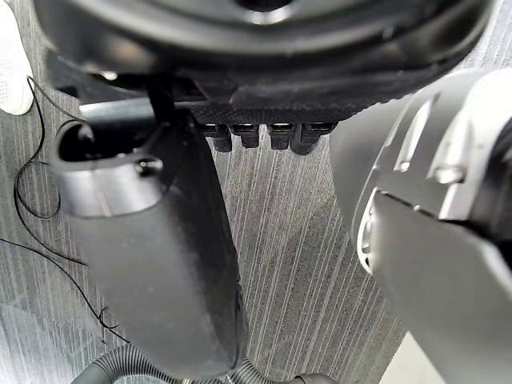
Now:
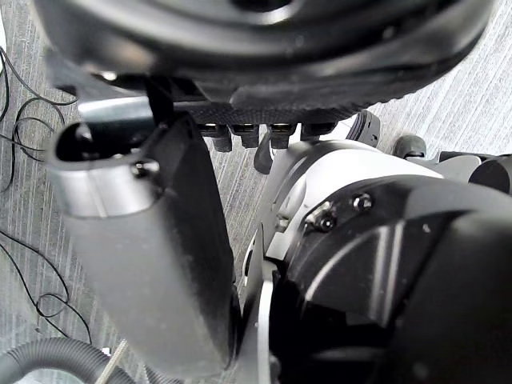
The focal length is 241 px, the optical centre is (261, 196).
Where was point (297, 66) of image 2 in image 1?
on the gripper
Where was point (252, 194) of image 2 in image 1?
[291, 178]
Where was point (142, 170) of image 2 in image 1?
on the gripper
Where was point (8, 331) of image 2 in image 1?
[76, 346]
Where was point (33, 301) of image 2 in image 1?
[96, 314]
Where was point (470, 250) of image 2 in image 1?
out of view
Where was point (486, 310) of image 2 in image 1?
out of view
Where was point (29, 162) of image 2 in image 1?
hidden
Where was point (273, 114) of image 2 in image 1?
on the gripper
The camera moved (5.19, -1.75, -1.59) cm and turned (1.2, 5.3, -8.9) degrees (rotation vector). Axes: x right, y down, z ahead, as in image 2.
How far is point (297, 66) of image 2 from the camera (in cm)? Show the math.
Match in image 1: it moves with the camera, so can't triangulate
Estimated depth ≈ 4.8 cm
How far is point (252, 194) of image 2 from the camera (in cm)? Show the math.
Match in image 1: (291, 178)
Lens distortion: small
With the camera's turn undone = (291, 178) rotated by (-1.2, -5.3, 8.9) degrees = (271, 186)
Parallax in x = 271 − 252 = 19 px
Pixels from centre = 271 − 261 = 10 px
Depth = (focal length × move right − pixels from centre × move ahead) ÷ parallax = (241 × 5.19 − 10 × (-1.59)) ÷ 19 = (1250.79 − (-15.9)) ÷ 19 = 1266.69 ÷ 19 = 66.7 cm
